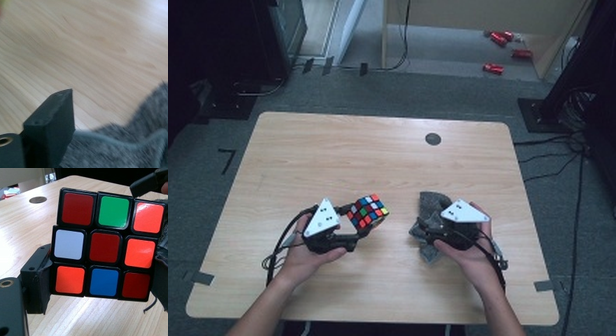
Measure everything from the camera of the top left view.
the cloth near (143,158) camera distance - 142 mm
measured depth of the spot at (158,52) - 257 mm
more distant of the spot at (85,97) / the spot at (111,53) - the spot at (111,53)
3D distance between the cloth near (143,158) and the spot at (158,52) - 168 mm
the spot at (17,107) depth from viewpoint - 201 mm
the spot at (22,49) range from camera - 269 mm
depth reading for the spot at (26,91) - 216 mm
